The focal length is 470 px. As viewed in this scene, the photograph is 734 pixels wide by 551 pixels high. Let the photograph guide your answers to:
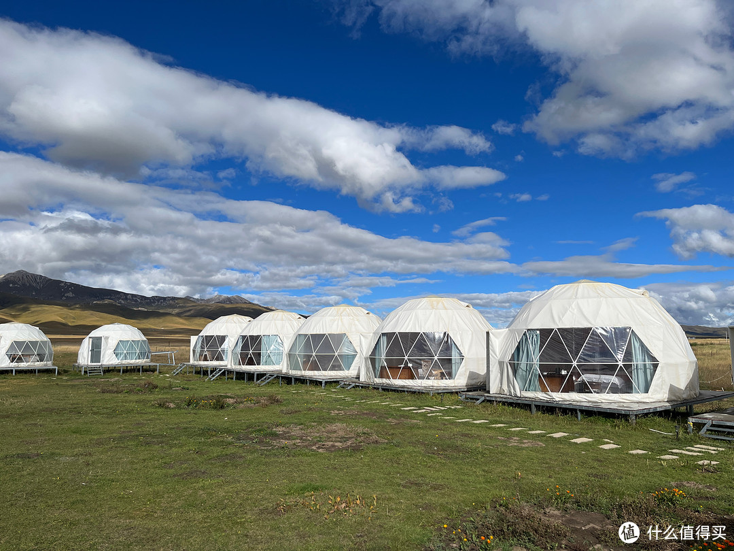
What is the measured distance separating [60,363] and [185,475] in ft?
139

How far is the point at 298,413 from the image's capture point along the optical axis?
51.0 ft

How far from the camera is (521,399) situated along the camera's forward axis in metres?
16.1

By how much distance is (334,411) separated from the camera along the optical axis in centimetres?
1588

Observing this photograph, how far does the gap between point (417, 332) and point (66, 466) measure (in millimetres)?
15077

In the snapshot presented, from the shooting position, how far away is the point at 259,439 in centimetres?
1147

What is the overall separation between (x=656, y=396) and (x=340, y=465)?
11124mm

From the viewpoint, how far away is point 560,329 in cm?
1608

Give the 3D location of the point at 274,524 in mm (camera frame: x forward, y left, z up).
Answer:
(6160, 1215, -3254)

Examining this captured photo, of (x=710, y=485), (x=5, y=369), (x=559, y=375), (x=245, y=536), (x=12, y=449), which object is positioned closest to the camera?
(x=245, y=536)

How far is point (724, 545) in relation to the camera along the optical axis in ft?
16.6

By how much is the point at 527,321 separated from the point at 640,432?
18.4 ft

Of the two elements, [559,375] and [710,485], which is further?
[559,375]

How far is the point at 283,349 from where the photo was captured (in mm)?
31656

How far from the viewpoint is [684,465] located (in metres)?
8.96

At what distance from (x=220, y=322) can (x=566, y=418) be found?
31.1 metres

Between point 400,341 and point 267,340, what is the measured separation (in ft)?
42.7

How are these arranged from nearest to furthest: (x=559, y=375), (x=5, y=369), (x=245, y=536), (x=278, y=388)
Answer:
(x=245, y=536) < (x=559, y=375) < (x=278, y=388) < (x=5, y=369)

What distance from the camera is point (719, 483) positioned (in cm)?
780

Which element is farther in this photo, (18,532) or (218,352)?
(218,352)

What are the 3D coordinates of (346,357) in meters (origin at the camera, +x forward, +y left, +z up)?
(26.56, 1.17, -4.63)

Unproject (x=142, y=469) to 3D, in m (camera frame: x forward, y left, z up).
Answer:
(8.77, 4.19, -3.62)

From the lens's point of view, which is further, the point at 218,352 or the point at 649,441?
the point at 218,352
